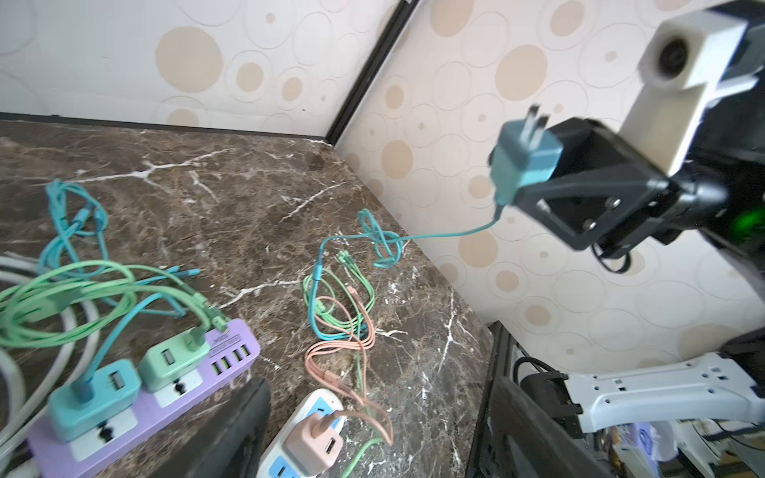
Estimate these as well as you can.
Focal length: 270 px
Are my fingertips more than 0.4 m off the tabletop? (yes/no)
No.
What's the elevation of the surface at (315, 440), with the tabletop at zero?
Approx. 0.073 m.
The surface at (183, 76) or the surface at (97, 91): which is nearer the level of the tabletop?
The surface at (97, 91).
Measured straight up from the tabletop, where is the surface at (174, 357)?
Approx. 0.076 m.
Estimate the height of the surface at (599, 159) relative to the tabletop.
Approx. 0.365 m.
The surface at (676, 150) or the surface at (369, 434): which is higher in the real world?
The surface at (676, 150).
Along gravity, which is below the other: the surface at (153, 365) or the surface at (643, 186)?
The surface at (153, 365).
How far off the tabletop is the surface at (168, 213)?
Approx. 0.000 m.
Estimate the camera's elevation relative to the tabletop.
Approx. 0.339 m.
